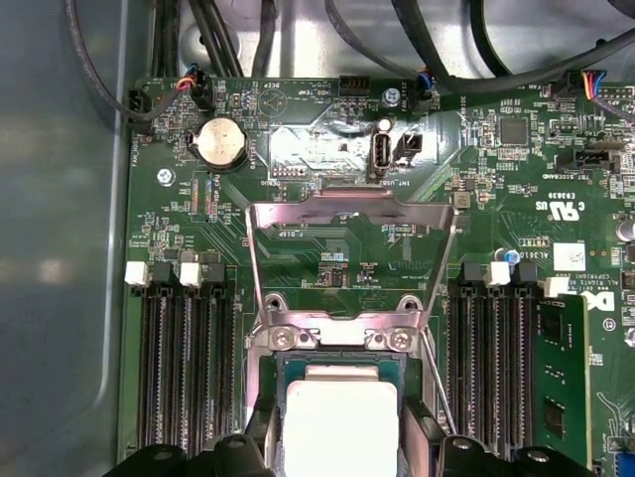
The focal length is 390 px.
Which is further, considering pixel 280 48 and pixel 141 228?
pixel 280 48

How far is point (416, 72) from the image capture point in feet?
0.480

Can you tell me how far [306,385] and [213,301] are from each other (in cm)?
4.9

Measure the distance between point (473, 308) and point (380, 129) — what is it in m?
0.080

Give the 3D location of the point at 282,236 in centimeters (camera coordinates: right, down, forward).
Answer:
(-1.5, -0.3, 16.3)

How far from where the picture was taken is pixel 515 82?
15.9 cm

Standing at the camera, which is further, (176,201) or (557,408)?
(176,201)

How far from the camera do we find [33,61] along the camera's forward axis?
113mm

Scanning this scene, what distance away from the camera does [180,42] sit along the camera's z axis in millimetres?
186

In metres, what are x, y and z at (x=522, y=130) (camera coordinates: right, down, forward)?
(0.087, -0.048, 0.165)

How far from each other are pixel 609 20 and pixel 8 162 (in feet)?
0.806

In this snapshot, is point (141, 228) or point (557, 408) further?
point (141, 228)

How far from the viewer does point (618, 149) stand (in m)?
0.163

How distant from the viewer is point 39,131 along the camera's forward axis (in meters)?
0.115

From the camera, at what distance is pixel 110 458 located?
157 mm

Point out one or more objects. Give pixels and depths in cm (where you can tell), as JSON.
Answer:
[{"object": "cpu cover", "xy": [352, 206]}, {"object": "motherboard", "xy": [327, 149], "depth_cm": 16.5}]

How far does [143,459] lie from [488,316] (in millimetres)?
128

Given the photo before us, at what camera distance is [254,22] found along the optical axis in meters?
0.187
